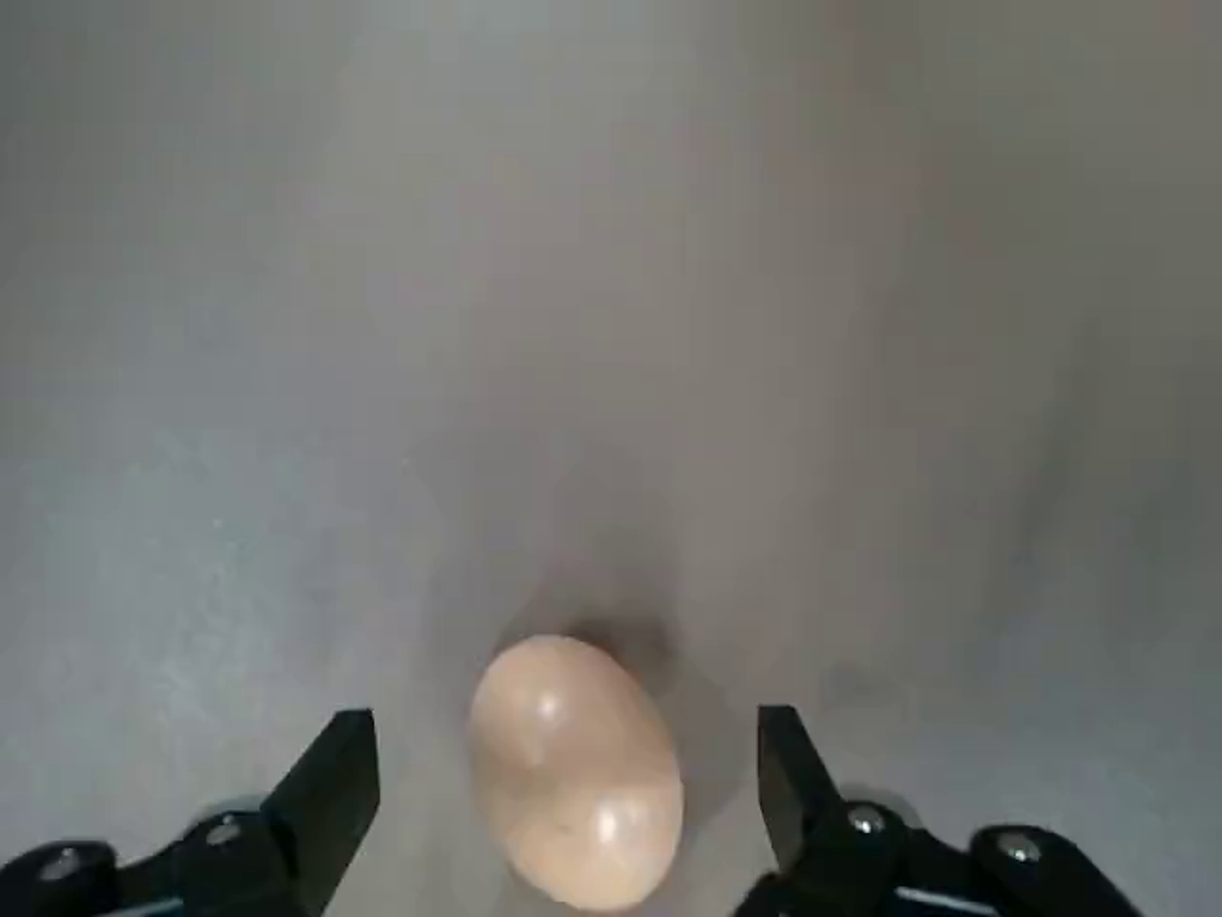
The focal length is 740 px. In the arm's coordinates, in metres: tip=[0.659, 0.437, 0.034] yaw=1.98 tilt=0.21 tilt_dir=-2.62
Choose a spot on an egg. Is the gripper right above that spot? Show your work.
Egg: at (573, 770)
Going straight down, the gripper lands at: (572, 720)
Offset right in the picture ≈ 0.001 m
Offset up in the picture ≈ -0.006 m
Picture right, in the arm's axes = (cos(yaw), sin(yaw)) = (cos(1.98), sin(1.98)) = (-0.398, 0.917)
Picture up, in the arm's axes = (-sin(yaw), cos(yaw)) = (-0.917, -0.398)
Move = offset right * picture right + offset up * picture up = 0.001 * (-0.398, 0.917) + (-0.006) * (-0.917, -0.398) = (0.005, 0.003) m
Target = tip + move = (0.659, 0.437) + (0.005, 0.003) = (0.664, 0.440) m
Distance to move = sqrt(0.005^2 + 0.003^2) = 0.006 m
Lined up (within 0.02 m)? 0.006 < 0.02, so yes
